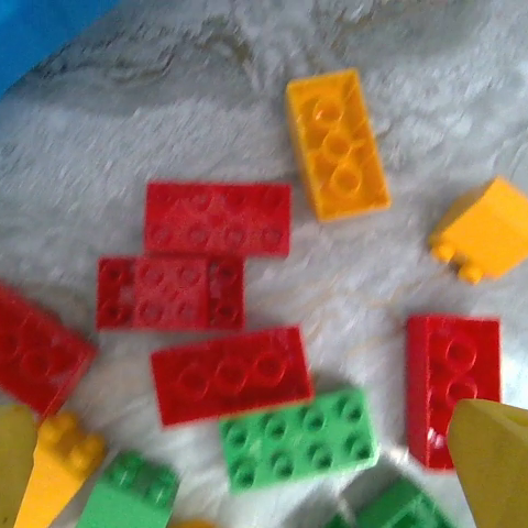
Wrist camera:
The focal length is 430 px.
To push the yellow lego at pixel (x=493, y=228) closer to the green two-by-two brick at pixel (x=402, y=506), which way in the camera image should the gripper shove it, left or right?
left

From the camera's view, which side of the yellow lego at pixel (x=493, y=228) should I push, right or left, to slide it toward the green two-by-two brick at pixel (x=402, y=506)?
right

